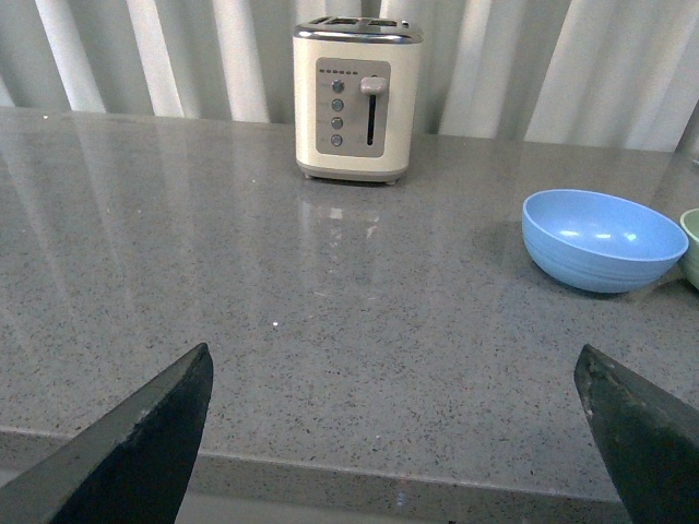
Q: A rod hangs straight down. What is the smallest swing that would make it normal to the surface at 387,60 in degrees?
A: 85
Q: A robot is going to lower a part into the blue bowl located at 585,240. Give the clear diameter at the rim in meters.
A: 0.127
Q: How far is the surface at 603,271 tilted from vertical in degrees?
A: 14
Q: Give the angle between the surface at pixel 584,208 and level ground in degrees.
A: 73
